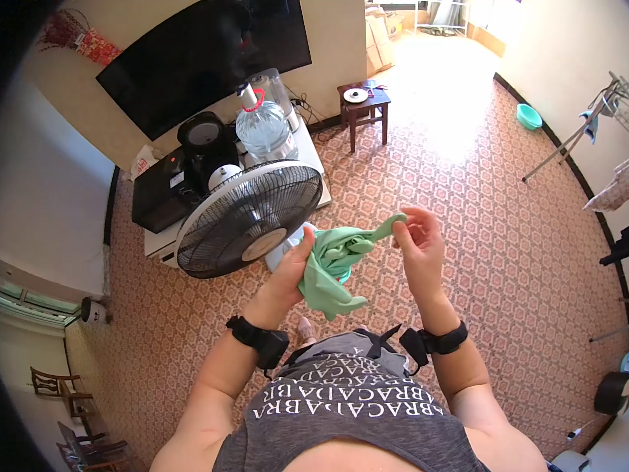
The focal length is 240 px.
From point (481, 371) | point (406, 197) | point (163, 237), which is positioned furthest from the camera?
point (406, 197)

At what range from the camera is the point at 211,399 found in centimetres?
27.0

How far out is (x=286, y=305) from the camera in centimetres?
37.1

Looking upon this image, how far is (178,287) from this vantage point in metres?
1.72

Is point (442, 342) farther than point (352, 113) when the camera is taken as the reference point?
No

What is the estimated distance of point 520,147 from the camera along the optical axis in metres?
1.48

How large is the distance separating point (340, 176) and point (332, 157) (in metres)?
0.18

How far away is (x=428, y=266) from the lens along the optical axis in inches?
12.20

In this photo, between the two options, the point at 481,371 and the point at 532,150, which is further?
the point at 532,150

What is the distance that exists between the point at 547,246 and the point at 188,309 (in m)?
2.75

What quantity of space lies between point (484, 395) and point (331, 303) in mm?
289

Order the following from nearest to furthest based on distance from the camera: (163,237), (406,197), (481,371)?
(481,371) < (163,237) < (406,197)

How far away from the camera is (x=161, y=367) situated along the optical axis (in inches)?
61.00

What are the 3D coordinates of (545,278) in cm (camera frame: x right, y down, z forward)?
(161.9, 30.2, 110.5)

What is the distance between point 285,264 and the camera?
14.44 inches

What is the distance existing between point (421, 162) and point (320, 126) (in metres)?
0.85

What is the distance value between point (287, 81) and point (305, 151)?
21.64 inches

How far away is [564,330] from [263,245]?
2.08 metres

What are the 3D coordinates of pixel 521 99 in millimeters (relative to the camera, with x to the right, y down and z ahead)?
(2285, -1616, 1662)

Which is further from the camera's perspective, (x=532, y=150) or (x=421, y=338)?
(x=532, y=150)

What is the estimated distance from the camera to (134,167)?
128.9 centimetres

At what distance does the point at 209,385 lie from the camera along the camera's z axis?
1.034 ft

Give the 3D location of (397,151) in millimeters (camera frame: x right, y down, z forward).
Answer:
(604, -640, 1659)
